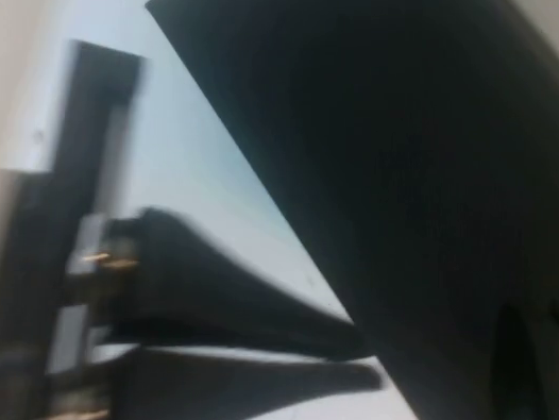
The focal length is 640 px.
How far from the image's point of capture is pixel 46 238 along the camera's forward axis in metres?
0.135

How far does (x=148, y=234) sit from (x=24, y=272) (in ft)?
0.090

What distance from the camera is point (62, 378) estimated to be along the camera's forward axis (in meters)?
0.134

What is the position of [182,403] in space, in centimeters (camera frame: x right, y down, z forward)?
(-2.1, 4.1, 13.6)

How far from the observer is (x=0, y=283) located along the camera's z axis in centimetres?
12.9

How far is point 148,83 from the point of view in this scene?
0.908 feet

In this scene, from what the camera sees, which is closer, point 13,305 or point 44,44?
point 13,305

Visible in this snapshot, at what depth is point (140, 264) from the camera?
14.3 centimetres

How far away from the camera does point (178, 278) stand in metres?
0.146

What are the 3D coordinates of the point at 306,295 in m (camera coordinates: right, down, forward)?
(0.010, 0.032, 0.240)

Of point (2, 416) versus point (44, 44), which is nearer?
point (2, 416)

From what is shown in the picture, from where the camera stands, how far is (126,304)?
140mm

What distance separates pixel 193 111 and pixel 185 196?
0.035m

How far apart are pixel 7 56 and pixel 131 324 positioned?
0.221 metres

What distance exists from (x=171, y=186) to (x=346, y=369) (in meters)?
0.134

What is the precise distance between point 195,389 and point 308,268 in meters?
0.104

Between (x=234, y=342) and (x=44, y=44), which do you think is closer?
(x=234, y=342)

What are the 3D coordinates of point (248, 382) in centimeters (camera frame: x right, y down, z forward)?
(-0.7, 4.0, 14.7)

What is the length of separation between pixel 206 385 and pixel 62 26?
0.727 feet

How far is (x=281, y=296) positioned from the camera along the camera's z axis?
6.40 inches

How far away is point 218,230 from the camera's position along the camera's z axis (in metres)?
0.261
